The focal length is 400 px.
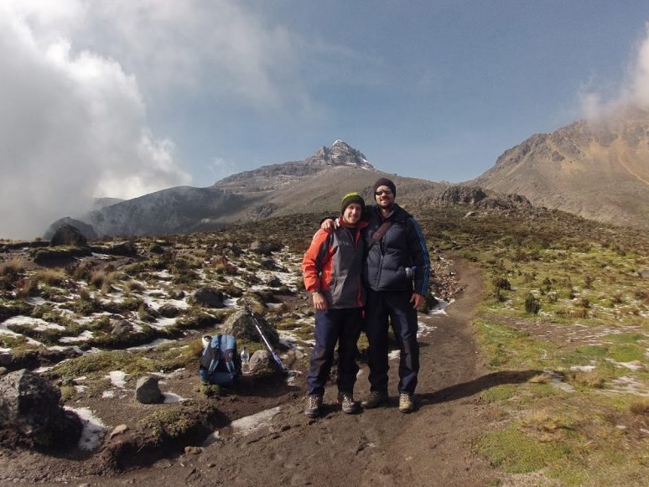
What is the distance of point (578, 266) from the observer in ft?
70.4

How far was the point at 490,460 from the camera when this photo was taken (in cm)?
419

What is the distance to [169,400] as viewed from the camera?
6.77 meters

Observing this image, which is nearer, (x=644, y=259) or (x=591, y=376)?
(x=591, y=376)

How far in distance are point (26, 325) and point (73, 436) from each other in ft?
16.8

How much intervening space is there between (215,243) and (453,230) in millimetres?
25923

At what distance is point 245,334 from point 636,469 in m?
7.54

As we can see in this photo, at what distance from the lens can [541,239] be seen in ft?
108

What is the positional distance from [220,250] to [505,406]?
20.8m

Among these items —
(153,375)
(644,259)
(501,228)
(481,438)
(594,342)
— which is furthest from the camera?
(501,228)

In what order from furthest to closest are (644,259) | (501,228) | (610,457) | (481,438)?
(501,228) > (644,259) > (481,438) > (610,457)

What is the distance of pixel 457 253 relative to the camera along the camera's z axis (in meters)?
29.1

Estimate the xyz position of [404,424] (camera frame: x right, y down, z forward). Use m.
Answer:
(1.18, 2.64, 5.79)

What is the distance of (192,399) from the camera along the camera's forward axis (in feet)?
22.0

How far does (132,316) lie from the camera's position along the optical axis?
37.3 feet

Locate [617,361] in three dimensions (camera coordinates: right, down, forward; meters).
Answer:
(6.06, 2.45, 8.06)

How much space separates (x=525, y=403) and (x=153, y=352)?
7594mm

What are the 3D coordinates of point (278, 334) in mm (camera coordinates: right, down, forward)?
(-1163, 2386, 10446)

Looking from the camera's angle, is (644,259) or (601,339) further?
(644,259)

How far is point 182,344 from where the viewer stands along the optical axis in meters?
9.88

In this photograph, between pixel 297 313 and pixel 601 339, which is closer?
pixel 601 339

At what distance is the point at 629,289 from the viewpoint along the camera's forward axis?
15.6 meters

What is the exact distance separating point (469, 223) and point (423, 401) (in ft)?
152
